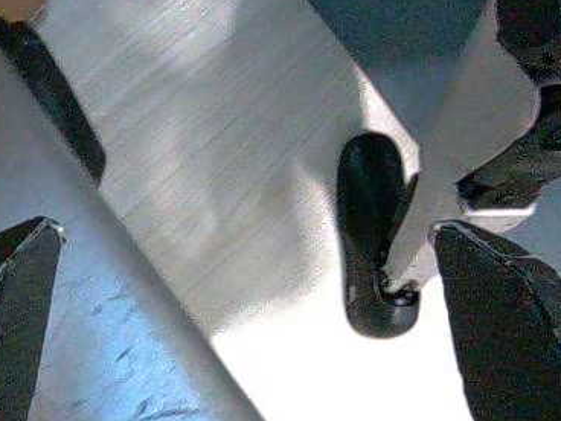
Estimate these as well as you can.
distance camera to pixel <551, 48>: 34.0 cm
distance camera to pixel <349, 206>: 63.0 cm
distance camera to pixel <136, 35>: 55.7 cm
